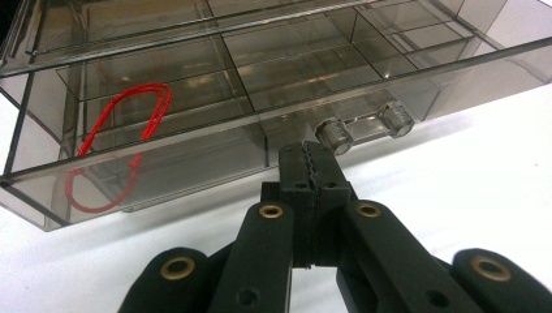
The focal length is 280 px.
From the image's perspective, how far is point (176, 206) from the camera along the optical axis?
0.180 m

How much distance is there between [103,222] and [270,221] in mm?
150

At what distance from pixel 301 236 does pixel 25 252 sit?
17.8 cm

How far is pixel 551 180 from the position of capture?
18.9 centimetres

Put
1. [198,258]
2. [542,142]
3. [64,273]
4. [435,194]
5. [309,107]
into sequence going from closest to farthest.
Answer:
[198,258] < [309,107] < [64,273] < [435,194] < [542,142]

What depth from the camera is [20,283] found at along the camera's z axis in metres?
0.153

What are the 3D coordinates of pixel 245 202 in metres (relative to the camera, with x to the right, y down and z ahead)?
(-0.020, 0.029, 0.181)

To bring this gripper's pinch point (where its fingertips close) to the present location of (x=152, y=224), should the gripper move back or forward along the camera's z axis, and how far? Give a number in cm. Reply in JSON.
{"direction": "forward", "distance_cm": 5.9}

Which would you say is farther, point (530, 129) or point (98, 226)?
point (530, 129)

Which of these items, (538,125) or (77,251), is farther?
(538,125)

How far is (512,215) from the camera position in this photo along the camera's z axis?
0.175 m

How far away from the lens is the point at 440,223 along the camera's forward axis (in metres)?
0.172

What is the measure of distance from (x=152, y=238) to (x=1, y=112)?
0.598 feet

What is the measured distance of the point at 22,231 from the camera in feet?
0.559

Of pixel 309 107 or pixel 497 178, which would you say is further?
pixel 497 178

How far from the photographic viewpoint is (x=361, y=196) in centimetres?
18.3

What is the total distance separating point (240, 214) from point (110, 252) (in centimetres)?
7.8

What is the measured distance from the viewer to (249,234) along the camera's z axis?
0.212ft

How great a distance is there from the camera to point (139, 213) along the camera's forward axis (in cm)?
17.7

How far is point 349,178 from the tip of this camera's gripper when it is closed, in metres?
0.087

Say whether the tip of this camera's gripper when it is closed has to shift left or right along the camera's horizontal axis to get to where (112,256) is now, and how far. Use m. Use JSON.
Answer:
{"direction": "left", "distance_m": 0.104}

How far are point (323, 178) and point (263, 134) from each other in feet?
0.090

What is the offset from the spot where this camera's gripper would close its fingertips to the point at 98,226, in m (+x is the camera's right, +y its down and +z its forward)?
(-0.118, 0.035, 0.058)

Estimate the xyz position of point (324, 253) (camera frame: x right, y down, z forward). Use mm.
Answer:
(14, 28, 81)

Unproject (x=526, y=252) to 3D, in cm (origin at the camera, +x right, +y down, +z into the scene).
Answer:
(14.5, 5.5, 16.2)

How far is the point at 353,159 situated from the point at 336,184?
0.127 meters

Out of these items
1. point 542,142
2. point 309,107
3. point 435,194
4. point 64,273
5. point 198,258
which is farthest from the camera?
point 542,142
